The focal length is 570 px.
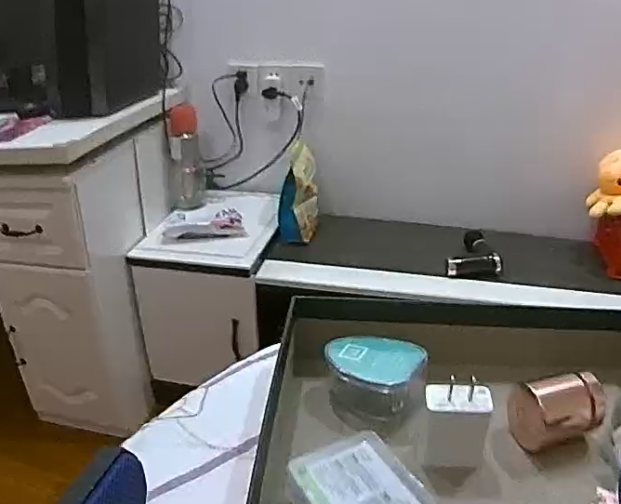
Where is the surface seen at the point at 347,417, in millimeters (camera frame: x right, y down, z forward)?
(24, 112, 379)

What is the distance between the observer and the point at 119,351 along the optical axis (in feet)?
4.104

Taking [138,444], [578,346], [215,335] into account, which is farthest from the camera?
[215,335]

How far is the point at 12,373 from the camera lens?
1.524m

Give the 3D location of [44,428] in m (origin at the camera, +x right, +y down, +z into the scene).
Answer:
(-0.706, 0.443, 1.332)

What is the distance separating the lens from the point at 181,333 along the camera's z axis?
1310mm

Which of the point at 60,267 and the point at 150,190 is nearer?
the point at 60,267

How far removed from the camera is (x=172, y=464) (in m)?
0.342

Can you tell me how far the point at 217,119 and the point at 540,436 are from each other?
1.290 m

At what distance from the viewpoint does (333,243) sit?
4.467 feet

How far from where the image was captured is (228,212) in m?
1.375

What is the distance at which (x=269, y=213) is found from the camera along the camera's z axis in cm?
140.2

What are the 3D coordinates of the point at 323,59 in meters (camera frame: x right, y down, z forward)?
(0.026, -0.474, 1.357)

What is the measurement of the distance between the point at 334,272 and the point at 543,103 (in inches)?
25.85

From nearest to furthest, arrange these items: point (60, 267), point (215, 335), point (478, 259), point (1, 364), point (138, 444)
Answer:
point (138, 444) < point (60, 267) < point (478, 259) < point (215, 335) < point (1, 364)

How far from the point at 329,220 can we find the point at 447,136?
0.369 metres

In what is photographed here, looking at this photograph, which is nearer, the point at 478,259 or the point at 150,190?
the point at 478,259

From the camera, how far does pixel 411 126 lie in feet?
4.526

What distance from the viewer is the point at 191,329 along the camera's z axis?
130.0cm

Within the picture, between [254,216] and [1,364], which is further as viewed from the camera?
[1,364]

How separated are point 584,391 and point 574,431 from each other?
0.026 meters

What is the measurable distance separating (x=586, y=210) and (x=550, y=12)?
1.701 feet

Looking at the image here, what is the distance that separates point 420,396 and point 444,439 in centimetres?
7.4
